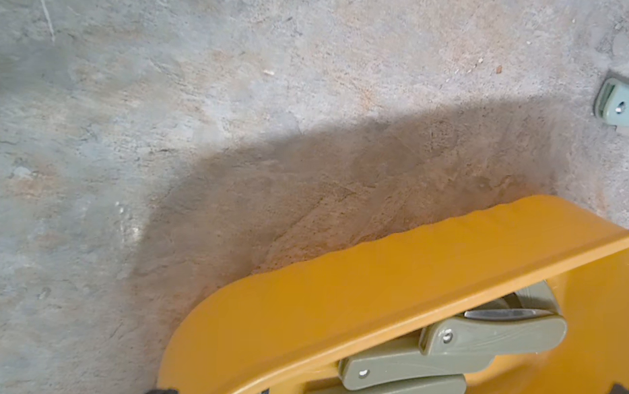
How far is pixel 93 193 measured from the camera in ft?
0.547

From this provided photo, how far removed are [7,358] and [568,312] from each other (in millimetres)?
267

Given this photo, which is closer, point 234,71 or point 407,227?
point 234,71

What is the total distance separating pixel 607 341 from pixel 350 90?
200mm

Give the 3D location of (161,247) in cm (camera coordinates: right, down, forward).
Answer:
(-5.4, 1.6, 18.2)

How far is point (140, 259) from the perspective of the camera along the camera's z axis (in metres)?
0.181

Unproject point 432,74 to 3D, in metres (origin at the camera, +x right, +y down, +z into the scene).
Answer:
(0.051, -0.049, 0.184)

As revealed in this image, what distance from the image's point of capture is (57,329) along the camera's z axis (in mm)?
184

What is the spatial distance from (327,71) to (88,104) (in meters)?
0.078

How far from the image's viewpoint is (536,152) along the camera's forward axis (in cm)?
22.0

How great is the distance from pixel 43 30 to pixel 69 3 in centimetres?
1.0

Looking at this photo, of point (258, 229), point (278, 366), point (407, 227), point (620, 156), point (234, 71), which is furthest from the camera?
point (620, 156)

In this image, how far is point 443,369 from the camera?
0.241 meters

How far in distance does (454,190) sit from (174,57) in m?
0.134

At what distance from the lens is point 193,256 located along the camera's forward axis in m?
0.188

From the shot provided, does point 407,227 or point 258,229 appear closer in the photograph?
point 258,229

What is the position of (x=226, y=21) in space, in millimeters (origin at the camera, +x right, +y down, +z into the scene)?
(-28, -55, 154)

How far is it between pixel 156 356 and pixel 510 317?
6.71 inches

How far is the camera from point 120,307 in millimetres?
187

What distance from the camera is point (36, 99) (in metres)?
0.150

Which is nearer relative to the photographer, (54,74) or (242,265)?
(54,74)

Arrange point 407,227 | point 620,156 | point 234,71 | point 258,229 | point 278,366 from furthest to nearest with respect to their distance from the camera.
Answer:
1. point 620,156
2. point 407,227
3. point 258,229
4. point 234,71
5. point 278,366

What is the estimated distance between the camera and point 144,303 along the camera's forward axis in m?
0.190
